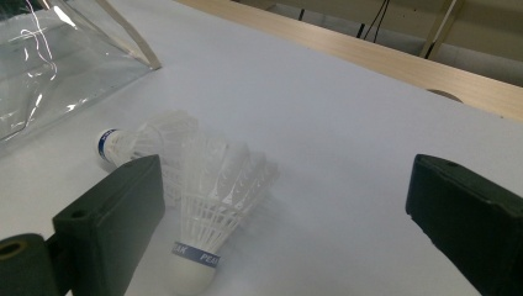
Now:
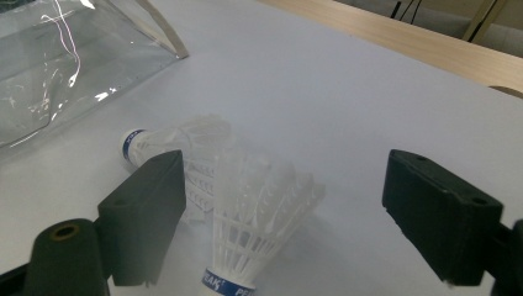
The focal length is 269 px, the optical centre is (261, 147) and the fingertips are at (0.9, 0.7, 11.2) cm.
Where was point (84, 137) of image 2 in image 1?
[59, 141]
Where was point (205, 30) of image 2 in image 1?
[177, 44]
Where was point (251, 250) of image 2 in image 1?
[213, 221]
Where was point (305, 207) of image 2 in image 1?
[260, 182]
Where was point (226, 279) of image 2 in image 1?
[192, 246]
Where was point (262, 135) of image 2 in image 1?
[228, 132]
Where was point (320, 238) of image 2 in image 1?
[278, 216]
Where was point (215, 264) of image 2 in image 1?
[183, 236]
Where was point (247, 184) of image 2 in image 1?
[208, 163]
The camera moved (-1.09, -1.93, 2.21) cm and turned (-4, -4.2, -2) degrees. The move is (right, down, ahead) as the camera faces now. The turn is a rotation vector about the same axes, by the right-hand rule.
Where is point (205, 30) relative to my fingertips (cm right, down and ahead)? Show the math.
Same point in image 1: (177, 44)
Lens distortion: small
With the camera's turn undone = (177, 44) rotated by (4, 4.2, 2) degrees = (200, 22)
Parallax in y = 22 - 30 = -8 px, too small to triangulate
Depth ≈ 30.8 cm
Right of the camera = (x - centre x) * depth / focal length = (205 - 261) * 30.8 / 269 = -6.4 cm
Down from the camera = (y - centre y) * depth / focal length = (30 - 147) * 30.8 / 269 = -13.4 cm
From the fingertips = (right, down, depth) - fingertips = (-6.4, -13.4, 30.8) - (0.9, 0.7, 11.2) = (-7.3, -14.1, 19.6) cm
Would the fingertips close on that exact spot? no
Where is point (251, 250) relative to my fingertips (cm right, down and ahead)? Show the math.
Same point in image 1: (213, 221)
Lens distortion: small
With the camera's turn undone = (213, 221) rotated by (4, 4.2, 2) degrees = (232, 199)
Parallax in y = 199 - 250 = -51 px
Pixels from centre = 199 - 147 = 52 px
Depth = (focal length * move down - pixels from centre * move ahead) / parallax = (269 * (-1.93) - 52 * 2.21) / (-51) = (-519.17 - 114.92) / (-51) = -634.09 / (-51) = 12.4 cm
Right of the camera = (x - centre x) * depth / focal length = (251 - 261) * 12.4 / 269 = -0.5 cm
Down from the camera = (y - centre y) * depth / focal length = (250 - 147) * 12.4 / 269 = 4.7 cm
From the fingertips = (right, down, depth) - fingertips = (-0.5, 4.7, 12.4) - (0.9, 0.7, 11.2) = (-1.4, 4.0, 1.2) cm
Would the fingertips close on that exact spot? no
